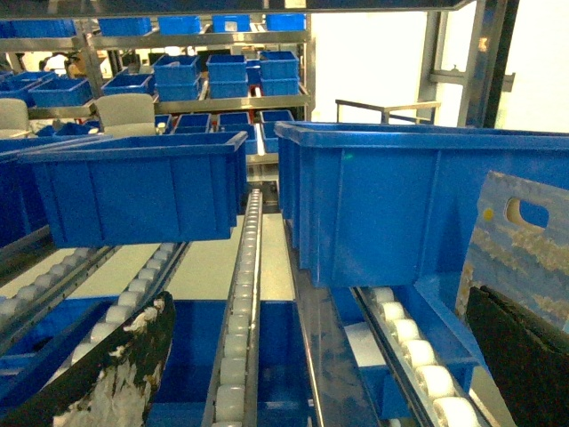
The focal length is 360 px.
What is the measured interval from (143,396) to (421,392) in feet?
0.874

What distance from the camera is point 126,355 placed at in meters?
0.075

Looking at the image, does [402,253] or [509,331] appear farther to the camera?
[402,253]

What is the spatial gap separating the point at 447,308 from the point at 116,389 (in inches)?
12.86

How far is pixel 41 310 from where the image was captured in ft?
1.567

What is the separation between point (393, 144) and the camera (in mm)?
347

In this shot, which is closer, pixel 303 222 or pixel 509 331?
pixel 509 331

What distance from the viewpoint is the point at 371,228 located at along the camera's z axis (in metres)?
0.381

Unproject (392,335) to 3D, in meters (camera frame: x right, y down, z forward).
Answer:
(0.103, 0.117, 0.364)

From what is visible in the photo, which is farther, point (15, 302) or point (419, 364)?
point (15, 302)

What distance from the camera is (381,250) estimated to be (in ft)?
1.284

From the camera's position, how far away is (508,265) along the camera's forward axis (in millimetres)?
276

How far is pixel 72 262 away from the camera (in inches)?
22.73

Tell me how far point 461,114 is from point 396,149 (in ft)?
2.203

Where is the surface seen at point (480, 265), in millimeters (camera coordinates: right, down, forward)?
(166, 39, 312)

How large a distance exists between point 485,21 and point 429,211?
0.669m

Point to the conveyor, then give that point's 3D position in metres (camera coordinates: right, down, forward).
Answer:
(243, 294), at (-0.062, 0.094, 0.458)

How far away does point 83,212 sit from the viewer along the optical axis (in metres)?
0.601
